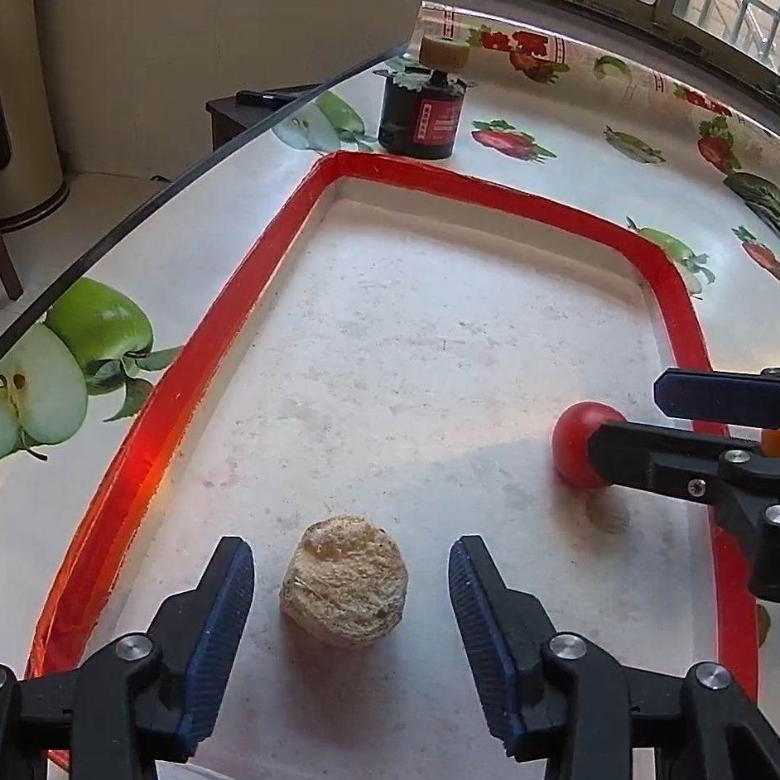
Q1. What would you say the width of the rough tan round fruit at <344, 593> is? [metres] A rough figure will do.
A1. I'd say 0.03 m.

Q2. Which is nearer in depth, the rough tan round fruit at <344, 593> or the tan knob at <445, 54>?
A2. The rough tan round fruit.

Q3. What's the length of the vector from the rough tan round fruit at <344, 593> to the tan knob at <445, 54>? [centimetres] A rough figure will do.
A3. Looks like 33 cm.

